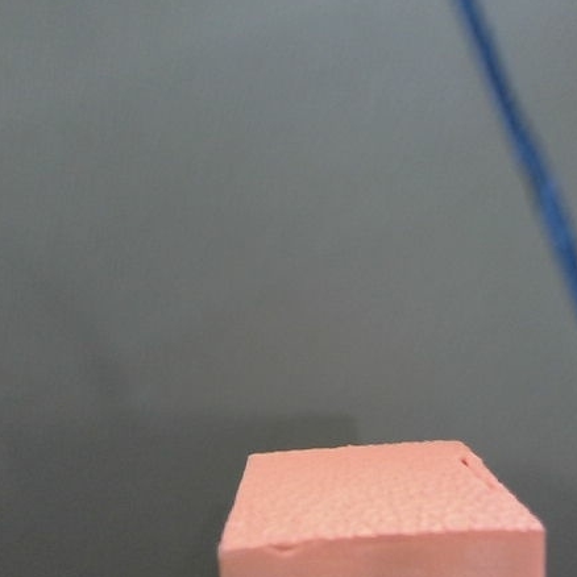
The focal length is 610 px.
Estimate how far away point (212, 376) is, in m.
0.20
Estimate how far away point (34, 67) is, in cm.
20.2
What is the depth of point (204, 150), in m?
0.21
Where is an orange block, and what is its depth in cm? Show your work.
Position in the image: (382, 527)
Endpoints: (225, 523), (542, 523)
Span in pixels = 542 - 225 = 317 px
True span: about 6.0 cm
Distance = focal length * true span / span in pixels = 610 * 6.0 / 317 = 11.5 cm
